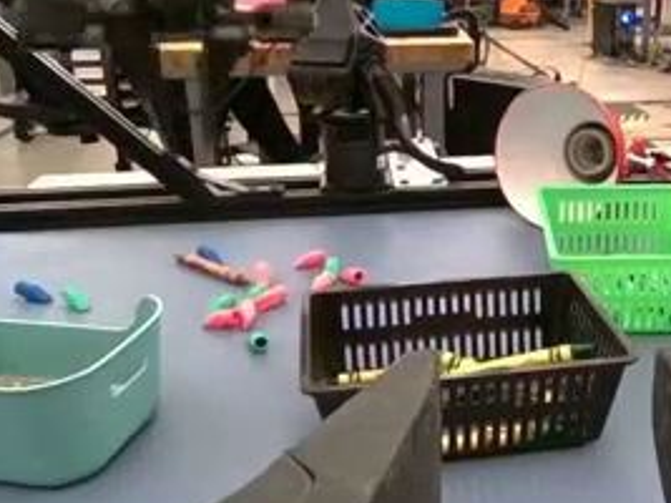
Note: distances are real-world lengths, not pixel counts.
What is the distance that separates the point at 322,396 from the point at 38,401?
12.2 cm

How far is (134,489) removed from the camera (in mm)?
394

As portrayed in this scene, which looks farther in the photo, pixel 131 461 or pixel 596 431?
pixel 131 461

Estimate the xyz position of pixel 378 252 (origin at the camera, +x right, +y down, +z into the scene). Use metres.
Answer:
(0.037, 0.001, 0.668)

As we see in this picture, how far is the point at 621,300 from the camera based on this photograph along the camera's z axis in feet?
1.589

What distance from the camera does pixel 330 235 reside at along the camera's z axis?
0.716 metres

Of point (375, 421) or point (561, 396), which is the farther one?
point (561, 396)

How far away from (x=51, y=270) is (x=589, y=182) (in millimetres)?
452

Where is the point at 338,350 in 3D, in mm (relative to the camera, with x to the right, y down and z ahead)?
(3, 55, 458)

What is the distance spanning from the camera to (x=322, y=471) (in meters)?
0.072

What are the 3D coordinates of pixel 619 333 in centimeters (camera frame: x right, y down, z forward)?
(13.8, 4.0, 38.1)

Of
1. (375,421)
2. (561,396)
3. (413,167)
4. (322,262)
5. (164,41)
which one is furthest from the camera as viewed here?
(413,167)

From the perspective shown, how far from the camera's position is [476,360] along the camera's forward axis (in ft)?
1.517

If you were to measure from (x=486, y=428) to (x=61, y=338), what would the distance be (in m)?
0.244

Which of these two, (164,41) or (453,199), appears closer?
(164,41)

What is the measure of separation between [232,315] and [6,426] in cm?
19.1

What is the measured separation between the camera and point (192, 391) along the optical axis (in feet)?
1.564

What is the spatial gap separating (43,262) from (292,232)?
0.649ft

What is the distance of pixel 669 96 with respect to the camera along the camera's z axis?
13.230 ft

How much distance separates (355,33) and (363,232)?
0.168 m

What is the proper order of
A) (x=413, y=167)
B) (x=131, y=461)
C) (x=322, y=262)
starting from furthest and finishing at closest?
1. (x=413, y=167)
2. (x=322, y=262)
3. (x=131, y=461)

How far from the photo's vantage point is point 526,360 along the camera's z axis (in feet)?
1.465

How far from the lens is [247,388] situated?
1.556 ft
